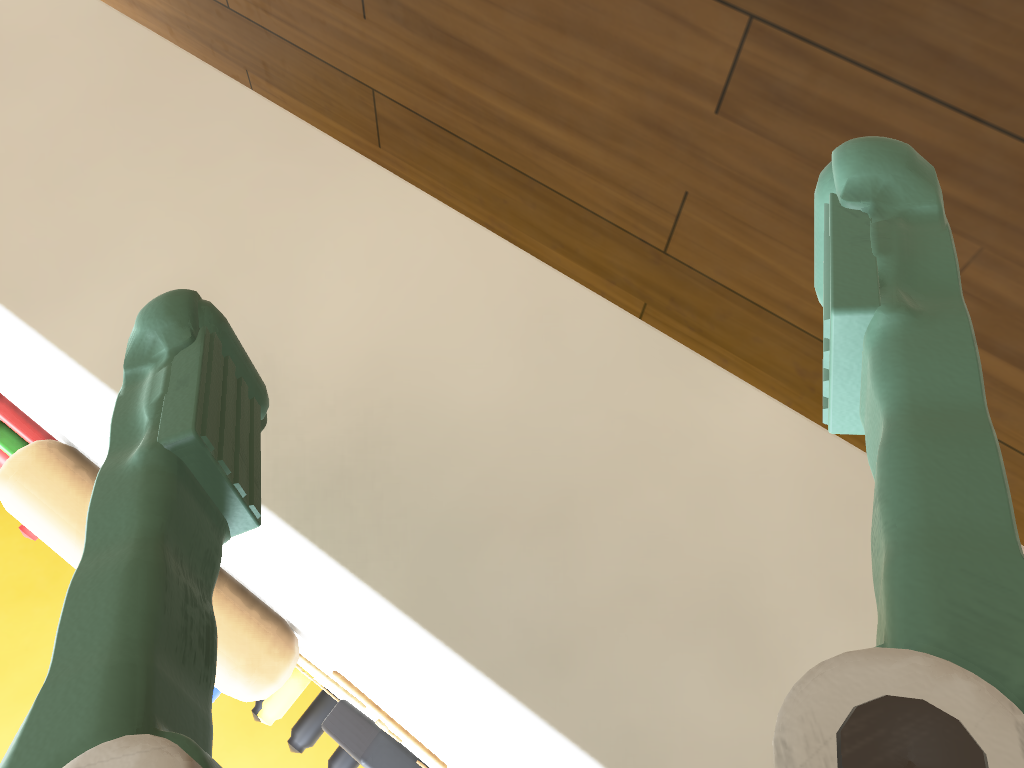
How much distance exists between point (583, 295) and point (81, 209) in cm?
14.1

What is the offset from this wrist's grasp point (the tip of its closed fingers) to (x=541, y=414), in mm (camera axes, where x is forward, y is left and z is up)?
(54, -7, -25)

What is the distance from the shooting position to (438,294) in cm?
20.4

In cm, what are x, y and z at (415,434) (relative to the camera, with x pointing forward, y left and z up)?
(18.4, 2.3, -1.2)

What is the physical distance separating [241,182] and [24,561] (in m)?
2.356

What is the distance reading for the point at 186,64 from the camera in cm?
24.2

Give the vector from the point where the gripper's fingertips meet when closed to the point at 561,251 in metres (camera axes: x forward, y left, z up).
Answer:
(1.150, -0.084, 0.207)

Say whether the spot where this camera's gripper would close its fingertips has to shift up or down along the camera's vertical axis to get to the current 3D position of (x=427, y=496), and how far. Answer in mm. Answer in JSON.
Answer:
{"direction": "down", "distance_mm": 43}

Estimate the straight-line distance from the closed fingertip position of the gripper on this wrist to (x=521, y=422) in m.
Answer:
0.059

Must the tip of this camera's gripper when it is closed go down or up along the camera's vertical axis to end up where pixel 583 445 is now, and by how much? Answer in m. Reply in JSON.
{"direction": "down", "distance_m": 0.032}

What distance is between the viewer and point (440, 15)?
106.3cm

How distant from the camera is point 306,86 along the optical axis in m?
1.384

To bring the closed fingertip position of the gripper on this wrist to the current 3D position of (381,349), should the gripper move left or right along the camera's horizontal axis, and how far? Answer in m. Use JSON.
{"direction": "left", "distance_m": 0.034}

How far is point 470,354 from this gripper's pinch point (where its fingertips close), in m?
0.063

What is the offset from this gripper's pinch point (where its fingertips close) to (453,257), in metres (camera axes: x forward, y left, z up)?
(0.076, 0.016, 0.018)

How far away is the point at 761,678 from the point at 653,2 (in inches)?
33.81

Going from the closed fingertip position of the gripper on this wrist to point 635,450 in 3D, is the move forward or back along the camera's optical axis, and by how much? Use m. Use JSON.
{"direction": "forward", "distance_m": 0.050}

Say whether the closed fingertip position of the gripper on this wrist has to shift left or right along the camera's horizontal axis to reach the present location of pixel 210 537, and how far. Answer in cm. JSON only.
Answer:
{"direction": "left", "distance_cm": 4.3}

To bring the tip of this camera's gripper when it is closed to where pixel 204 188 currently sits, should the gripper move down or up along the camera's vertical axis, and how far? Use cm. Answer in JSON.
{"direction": "up", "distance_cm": 3.9}

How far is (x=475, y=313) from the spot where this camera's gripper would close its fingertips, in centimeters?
6.8
